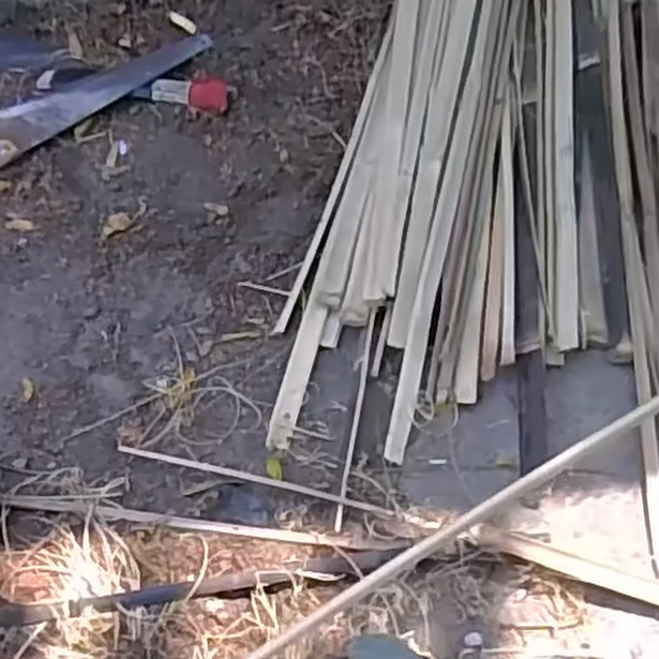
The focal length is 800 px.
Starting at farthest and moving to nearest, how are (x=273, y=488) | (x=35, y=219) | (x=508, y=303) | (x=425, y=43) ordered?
(x=425, y=43) > (x=35, y=219) > (x=508, y=303) > (x=273, y=488)

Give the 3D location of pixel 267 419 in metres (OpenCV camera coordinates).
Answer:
(-0.085, 0.123, 1.071)

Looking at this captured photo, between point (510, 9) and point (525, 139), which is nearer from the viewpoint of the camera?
point (525, 139)

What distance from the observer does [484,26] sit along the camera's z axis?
1.398 metres

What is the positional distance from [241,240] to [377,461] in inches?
16.99

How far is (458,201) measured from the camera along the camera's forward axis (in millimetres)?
1224

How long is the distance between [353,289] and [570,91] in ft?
1.700

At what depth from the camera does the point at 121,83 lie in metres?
1.376

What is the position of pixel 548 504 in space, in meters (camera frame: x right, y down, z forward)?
(0.275, 0.222, 1.014)

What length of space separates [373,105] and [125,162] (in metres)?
0.418

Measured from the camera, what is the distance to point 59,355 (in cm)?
111.9

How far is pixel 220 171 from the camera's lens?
1.330 m

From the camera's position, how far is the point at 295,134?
136.7cm

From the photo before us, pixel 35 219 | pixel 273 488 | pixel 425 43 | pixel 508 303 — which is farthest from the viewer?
pixel 425 43

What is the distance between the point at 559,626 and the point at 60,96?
1128mm

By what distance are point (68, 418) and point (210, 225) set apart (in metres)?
0.382

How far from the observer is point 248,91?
4.570 feet

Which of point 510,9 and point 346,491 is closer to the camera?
point 346,491

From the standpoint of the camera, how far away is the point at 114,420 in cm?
106.1

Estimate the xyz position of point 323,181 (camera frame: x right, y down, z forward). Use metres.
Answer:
(-0.013, -0.239, 1.327)

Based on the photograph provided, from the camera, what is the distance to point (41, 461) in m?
1.016

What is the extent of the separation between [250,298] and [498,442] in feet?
1.357

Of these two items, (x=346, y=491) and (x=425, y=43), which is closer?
(x=346, y=491)
